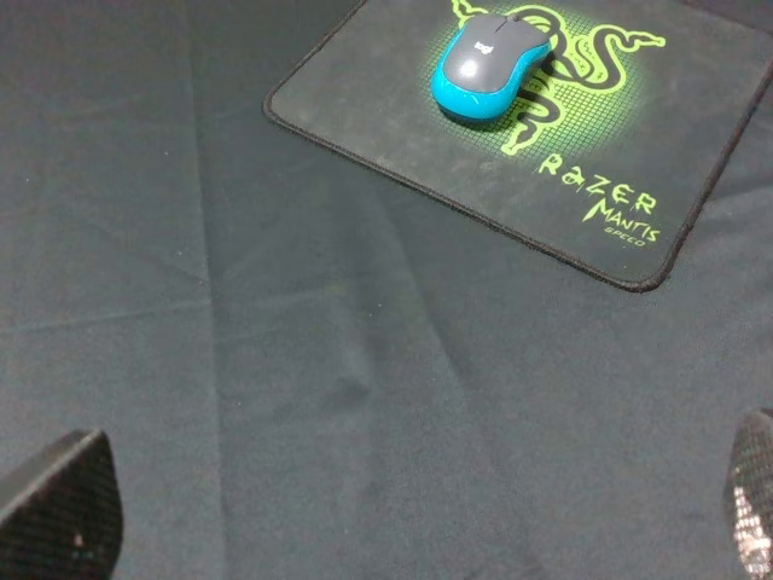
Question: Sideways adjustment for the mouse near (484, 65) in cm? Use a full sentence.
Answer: In the left-right direction, the mouse near (484, 65) is displaced from the claw by 5.5 centimetres right.

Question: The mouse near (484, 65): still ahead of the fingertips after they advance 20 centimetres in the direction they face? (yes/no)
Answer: yes

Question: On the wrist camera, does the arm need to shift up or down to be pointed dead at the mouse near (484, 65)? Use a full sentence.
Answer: To point right at the mouse near (484, 65), the image-frame shift for the gripper is up.

